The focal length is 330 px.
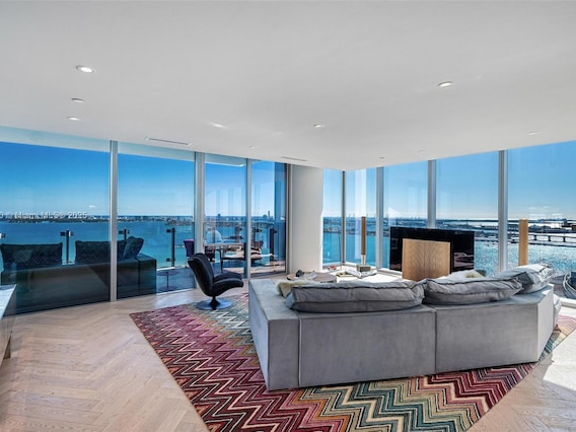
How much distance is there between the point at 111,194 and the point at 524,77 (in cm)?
520

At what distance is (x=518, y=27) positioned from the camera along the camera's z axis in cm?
183

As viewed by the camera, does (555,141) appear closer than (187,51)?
No

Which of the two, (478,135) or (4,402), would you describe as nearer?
(4,402)

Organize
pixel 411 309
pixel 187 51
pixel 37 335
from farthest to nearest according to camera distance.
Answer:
pixel 37 335 → pixel 411 309 → pixel 187 51

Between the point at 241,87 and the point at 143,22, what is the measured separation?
3.24ft

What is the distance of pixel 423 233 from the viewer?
629cm

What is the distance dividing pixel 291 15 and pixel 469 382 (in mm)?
2905

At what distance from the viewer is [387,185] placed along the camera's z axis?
7442mm

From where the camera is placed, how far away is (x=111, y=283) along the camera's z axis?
5.00 metres

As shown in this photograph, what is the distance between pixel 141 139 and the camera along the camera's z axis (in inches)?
179

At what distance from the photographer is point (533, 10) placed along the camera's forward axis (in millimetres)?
1684

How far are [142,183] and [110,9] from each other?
158 inches

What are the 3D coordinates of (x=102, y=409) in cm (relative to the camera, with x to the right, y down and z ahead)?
(-128, 134, 225)

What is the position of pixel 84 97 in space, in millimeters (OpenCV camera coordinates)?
(-1829, -1062, 2921)

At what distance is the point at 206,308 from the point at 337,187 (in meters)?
4.88

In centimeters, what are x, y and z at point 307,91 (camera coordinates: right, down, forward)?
(16, -104, 275)

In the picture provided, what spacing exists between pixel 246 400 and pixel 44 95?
10.1ft

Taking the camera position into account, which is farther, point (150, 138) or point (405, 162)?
point (405, 162)

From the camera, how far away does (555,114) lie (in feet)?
10.9

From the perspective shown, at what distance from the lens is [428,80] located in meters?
2.51

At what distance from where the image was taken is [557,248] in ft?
17.2

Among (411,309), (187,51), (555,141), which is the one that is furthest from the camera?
(555,141)
